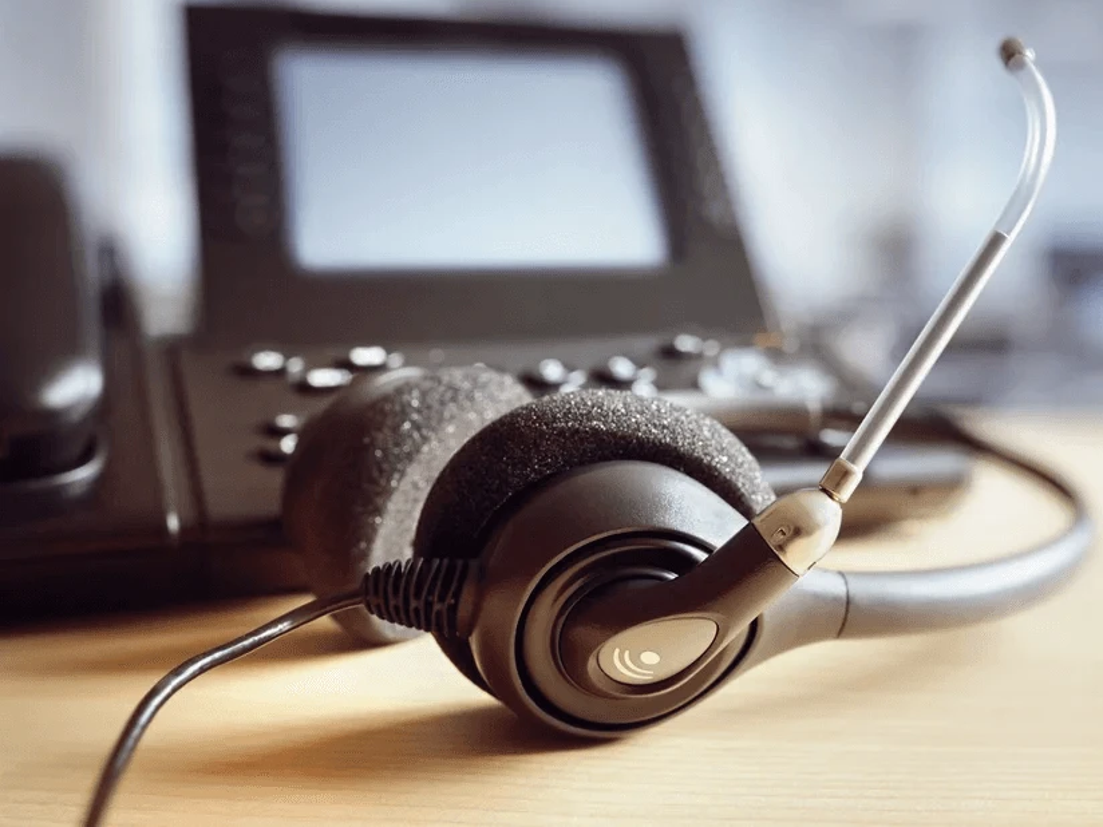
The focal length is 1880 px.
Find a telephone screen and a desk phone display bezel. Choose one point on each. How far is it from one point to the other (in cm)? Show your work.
Telephone screen: pixel (463, 162), depth ≈ 48.8 cm
Desk phone display bezel: pixel (446, 297), depth ≈ 46.5 cm
Gap in the image plane ≈ 3.6 cm
Depth gap = 48.8 - 46.5 = 2.3 cm
Total distance = sqrt(gap in the image plane^2 + depth gap^2) = sqrt(3.6^2 + 2.3^2) = 4.3 cm
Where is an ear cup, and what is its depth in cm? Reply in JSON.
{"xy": [565, 450], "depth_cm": 30.4}
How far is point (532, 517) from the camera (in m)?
0.296
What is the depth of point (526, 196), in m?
0.491
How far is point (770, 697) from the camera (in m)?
0.340
